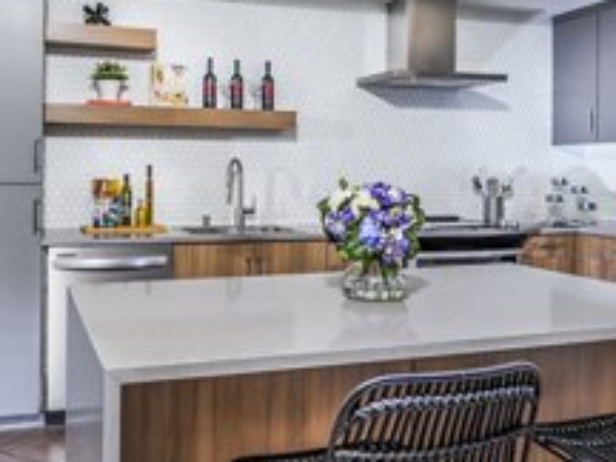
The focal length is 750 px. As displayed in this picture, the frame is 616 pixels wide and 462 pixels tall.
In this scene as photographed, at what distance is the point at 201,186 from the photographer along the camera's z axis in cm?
432

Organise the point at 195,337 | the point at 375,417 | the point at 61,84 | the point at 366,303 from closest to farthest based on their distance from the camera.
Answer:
the point at 375,417
the point at 195,337
the point at 366,303
the point at 61,84

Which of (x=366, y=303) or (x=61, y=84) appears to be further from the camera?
(x=61, y=84)

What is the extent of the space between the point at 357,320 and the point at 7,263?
2.18 meters

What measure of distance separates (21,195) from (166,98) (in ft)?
3.63

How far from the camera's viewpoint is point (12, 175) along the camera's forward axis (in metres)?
3.32

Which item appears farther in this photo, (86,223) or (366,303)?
(86,223)

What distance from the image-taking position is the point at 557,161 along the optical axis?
5.31 m

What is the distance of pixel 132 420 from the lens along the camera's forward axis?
59.5 inches

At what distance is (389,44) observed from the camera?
4701mm

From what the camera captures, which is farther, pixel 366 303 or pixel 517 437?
pixel 366 303

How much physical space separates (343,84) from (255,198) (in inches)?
35.8

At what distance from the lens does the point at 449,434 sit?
4.47ft

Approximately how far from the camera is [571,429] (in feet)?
6.07

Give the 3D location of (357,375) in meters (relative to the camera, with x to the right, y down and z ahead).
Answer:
(0.10, 0.33, 1.75)

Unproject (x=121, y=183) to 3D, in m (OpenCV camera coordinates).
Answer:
(-1.05, -0.26, 4.06)

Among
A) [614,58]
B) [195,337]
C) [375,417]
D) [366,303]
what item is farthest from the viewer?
[614,58]

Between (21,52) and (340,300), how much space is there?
2.16 m

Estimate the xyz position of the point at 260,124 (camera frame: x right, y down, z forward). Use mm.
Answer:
(-282, -596, 4164)

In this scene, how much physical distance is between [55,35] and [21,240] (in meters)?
1.05

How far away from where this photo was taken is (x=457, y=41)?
198 inches

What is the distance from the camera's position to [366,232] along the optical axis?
1.98 metres

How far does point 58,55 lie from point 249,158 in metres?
1.25
